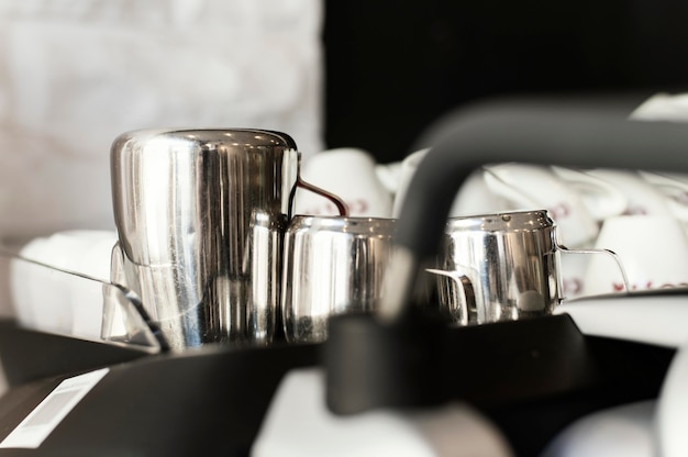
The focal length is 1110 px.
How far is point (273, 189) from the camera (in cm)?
54.0
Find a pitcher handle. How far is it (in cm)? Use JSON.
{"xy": [606, 253], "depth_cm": 59.9}
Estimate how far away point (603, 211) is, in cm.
73.8
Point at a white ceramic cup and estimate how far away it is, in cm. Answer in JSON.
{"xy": [544, 197], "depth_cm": 72.2}
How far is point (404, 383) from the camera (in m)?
0.34
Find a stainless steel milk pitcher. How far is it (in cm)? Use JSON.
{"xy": [206, 227], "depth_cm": 51.7}
